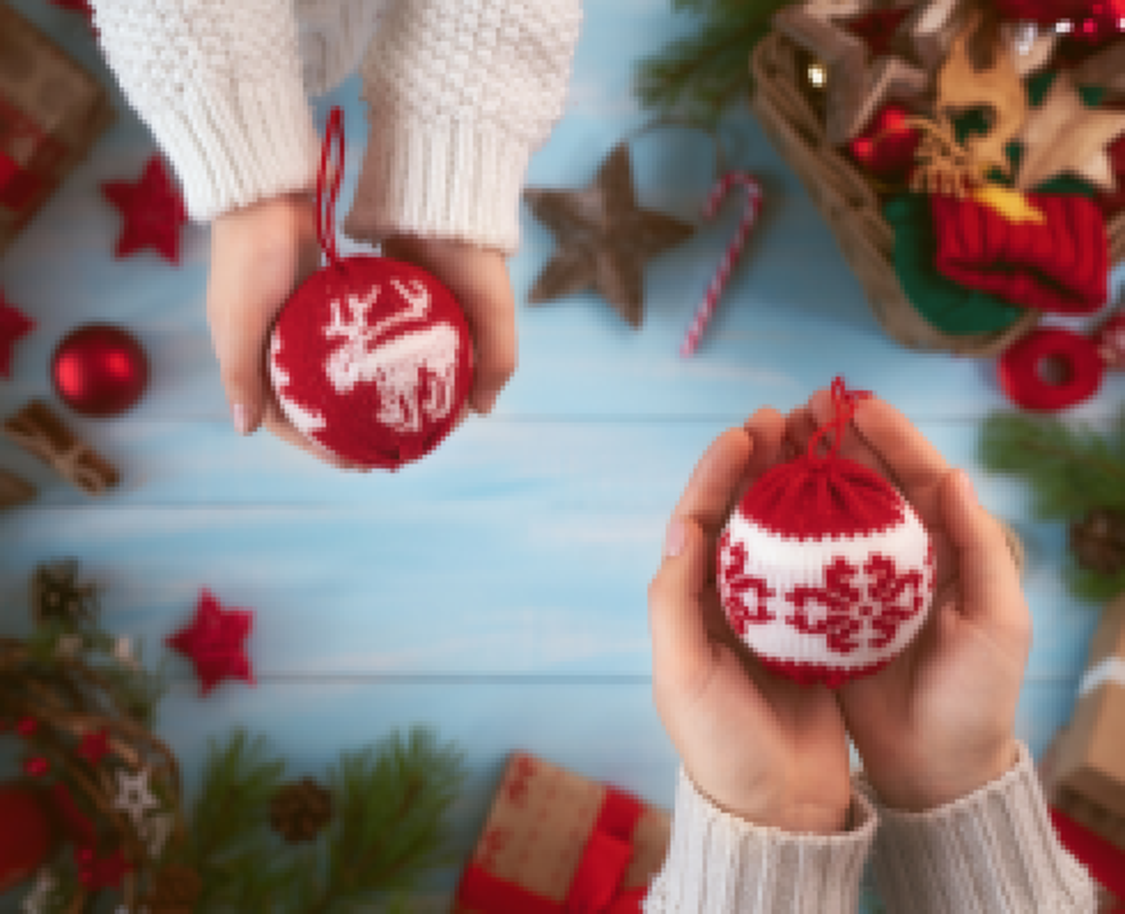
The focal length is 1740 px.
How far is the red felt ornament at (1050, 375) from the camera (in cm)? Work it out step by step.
Endpoints: (996, 369), (1103, 368)
Physical size ~ 5.2 cm
Size in pixels = sqrt((1103 - 996)**2 + (369 - 368)**2) = 107 px
Depth = focal length * physical size / size in pixels = 1740 * 5.2 / 107 = 84.6 cm
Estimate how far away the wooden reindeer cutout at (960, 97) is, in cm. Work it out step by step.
Endpoints: (981, 10), (930, 192)
Physical size ~ 8.6 cm
Size in pixels = sqrt((981 - 930)**2 + (192 - 10)**2) = 189 px
Depth = focal length * physical size / size in pixels = 1740 * 8.6 / 189 = 79.2 cm
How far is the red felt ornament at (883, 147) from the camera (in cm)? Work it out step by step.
Endpoints: (912, 115), (864, 170)
Physical size ~ 3.3 cm
Size in pixels = sqrt((912 - 864)**2 + (170 - 115)**2) = 73 px
Depth = focal length * physical size / size in pixels = 1740 * 3.3 / 73 = 78.7 cm
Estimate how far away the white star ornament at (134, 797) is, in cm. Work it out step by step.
Endpoints: (138, 771), (138, 827)
Physical size ~ 2.6 cm
Size in pixels = 827 - 771 = 56 px
Depth = focal length * physical size / size in pixels = 1740 * 2.6 / 56 = 80.8 cm
